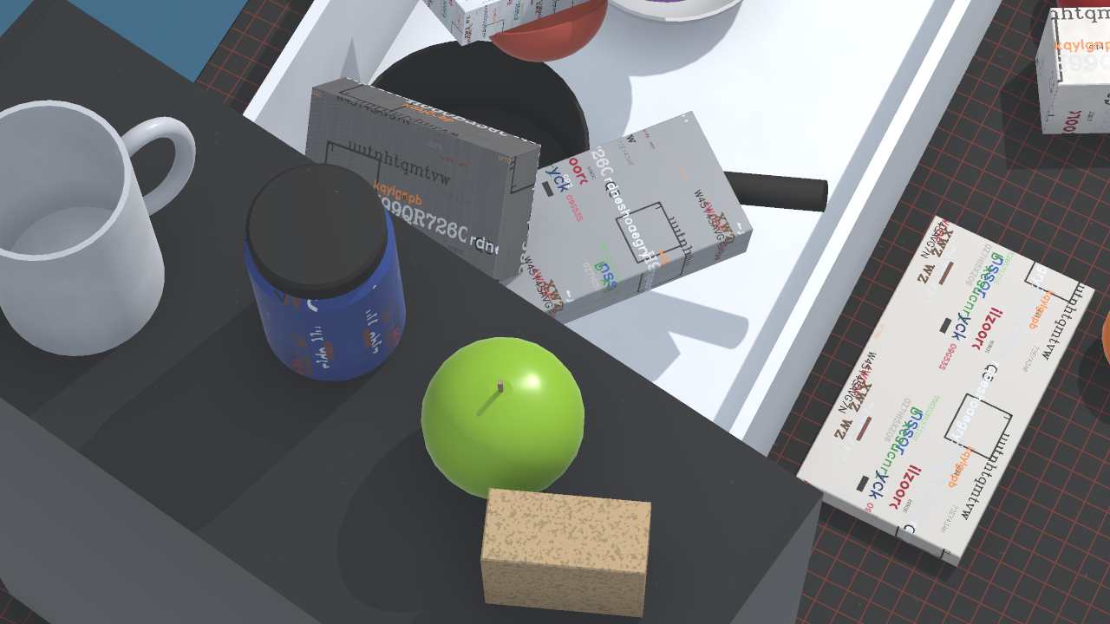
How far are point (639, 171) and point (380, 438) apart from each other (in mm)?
558

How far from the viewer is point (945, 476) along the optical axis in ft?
6.315

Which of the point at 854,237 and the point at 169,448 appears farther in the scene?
the point at 854,237

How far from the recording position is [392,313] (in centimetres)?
135.7

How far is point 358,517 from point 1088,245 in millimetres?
826

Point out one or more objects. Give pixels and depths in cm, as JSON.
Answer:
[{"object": "box", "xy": [628, 220], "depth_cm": 188.0}]

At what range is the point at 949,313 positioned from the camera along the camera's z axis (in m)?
1.974

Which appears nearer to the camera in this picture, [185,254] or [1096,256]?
[185,254]

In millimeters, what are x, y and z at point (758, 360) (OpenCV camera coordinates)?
(144, 35, 1980)

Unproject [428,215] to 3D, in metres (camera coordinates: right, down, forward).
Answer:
(-0.083, -0.064, 1.846)

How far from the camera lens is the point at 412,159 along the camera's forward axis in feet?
6.040

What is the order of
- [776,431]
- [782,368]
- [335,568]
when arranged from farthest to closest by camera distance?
[776,431]
[782,368]
[335,568]

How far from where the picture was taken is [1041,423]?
6.436 ft

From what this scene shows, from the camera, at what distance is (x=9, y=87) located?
4.792ft

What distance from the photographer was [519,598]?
1331 mm

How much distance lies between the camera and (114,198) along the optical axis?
1410 millimetres

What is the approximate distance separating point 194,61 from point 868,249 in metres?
1.189

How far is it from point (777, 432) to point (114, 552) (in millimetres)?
576
